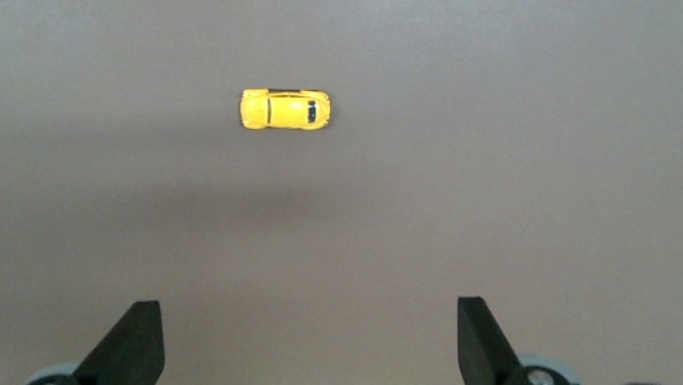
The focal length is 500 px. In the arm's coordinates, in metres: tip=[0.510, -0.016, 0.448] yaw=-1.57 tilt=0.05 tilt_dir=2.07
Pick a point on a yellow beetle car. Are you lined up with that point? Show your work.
Yellow beetle car: at (286, 108)
Spot straight below the gripper: (347, 121)
Error right in the picture ≈ -0.068 m
Error up in the picture ≈ 0.020 m
Picture right, in the arm's axes = (cos(yaw), sin(yaw)) = (cos(-1.57), sin(-1.57)) = (0.001, -1.000)
Picture up, in the arm's axes = (-sin(yaw), cos(yaw)) = (1.000, 0.001)
Move = error right × picture right + error up × picture up = -0.068 × (0.001, -1.000) + 0.020 × (1.000, 0.001) = (0.020, 0.068) m
Target = tip + move = (0.510, -0.016) + (0.020, 0.068) = (0.530, 0.052) m
Distance to move = √(0.020² + 0.068²) = 0.071 m
Lined up (within 0.02 m)? 0.071 ≥ 0.02, so no
